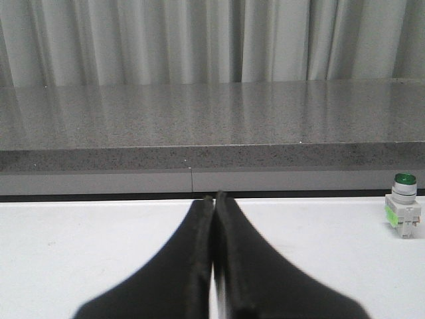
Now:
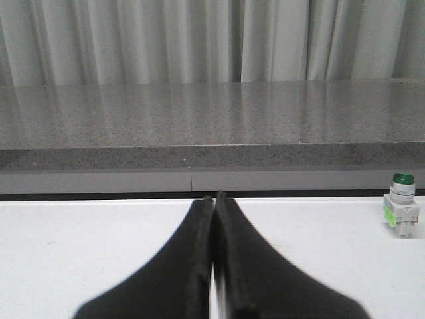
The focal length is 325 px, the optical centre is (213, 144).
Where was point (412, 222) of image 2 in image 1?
[414, 223]
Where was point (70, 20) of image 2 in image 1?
[70, 21]
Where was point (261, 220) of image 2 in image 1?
[262, 220]
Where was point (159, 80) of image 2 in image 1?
[160, 81]
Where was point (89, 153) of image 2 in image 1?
[90, 154]
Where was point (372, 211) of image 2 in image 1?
[373, 211]
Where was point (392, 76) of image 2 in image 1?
[393, 76]
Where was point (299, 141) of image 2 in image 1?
[300, 142]
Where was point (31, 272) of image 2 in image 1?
[31, 273]
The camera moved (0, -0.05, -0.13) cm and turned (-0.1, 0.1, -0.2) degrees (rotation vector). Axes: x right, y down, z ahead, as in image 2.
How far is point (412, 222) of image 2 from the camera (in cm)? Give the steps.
In image 1: (414, 223)
Lens distortion: small
Corrected for the turn = (414, 223) rotated by (0.1, -0.1, 0.2) degrees = (413, 223)
Disparity in x = 413 - 412 = 1 px, too small to triangulate
Depth ≈ 42.4 cm
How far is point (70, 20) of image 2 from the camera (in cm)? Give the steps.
In image 1: (70, 21)
Lens distortion: small
Corrected for the turn = (70, 21) rotated by (0.1, -0.1, 0.2) degrees = (70, 20)
Disparity in x = 70 - 70 = 0 px, too small to triangulate
Depth ≈ 108.3 cm
